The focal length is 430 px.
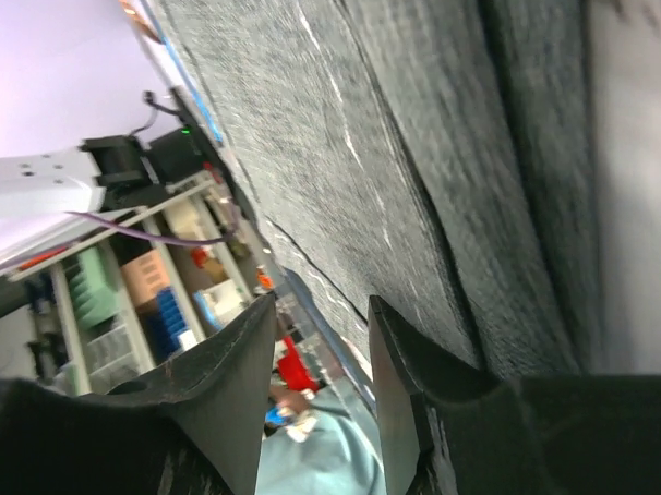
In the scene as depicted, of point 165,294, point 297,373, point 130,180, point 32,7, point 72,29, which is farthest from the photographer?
point 165,294

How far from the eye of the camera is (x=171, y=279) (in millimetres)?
2568

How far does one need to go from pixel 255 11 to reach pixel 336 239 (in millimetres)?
80

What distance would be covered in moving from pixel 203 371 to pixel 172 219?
10.093ft

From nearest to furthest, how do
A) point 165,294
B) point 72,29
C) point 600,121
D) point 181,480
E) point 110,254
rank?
point 600,121
point 181,480
point 72,29
point 165,294
point 110,254

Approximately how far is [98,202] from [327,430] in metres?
0.705

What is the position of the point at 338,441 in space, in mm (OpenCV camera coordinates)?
(18, 430, 946)

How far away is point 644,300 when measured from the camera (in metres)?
0.046

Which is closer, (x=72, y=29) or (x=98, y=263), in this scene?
(x=72, y=29)

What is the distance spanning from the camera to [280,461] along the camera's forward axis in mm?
948

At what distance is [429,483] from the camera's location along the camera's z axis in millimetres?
61

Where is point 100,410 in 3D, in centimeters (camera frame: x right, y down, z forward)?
(-2.3, 1.6, 4.3)

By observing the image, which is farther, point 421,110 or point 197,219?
point 197,219

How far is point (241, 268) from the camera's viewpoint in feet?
8.672

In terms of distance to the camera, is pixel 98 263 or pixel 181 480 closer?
pixel 181 480

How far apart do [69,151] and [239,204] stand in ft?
0.651

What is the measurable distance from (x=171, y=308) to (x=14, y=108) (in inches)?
77.53

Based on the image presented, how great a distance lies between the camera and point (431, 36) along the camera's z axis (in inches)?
2.15

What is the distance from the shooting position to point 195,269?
8.993 feet

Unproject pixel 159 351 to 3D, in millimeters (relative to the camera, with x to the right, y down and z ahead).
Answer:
(-964, 589, 2426)

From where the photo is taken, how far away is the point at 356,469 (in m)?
0.904

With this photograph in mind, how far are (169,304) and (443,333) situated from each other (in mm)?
2639

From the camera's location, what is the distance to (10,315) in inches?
107.46
